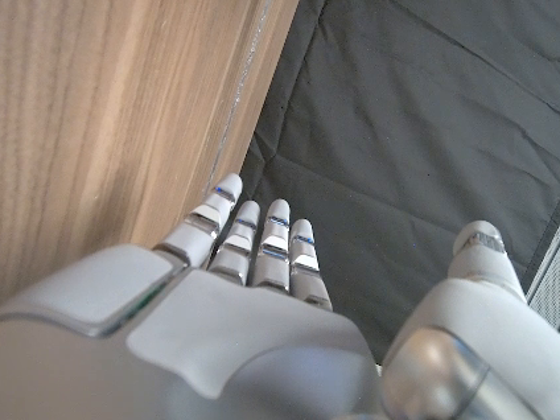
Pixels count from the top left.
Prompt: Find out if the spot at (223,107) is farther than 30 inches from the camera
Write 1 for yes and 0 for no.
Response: 0

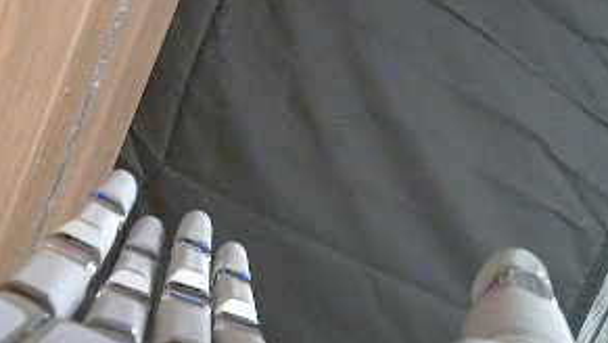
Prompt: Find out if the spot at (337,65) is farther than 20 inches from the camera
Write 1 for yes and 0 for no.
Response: 1

